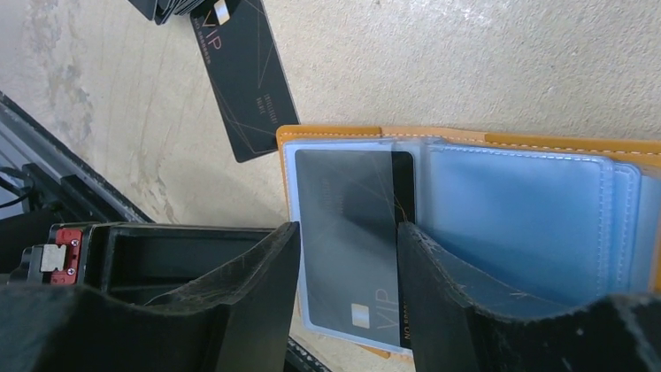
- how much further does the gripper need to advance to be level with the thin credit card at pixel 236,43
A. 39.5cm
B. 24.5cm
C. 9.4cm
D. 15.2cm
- C
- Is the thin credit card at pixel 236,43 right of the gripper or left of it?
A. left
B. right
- A
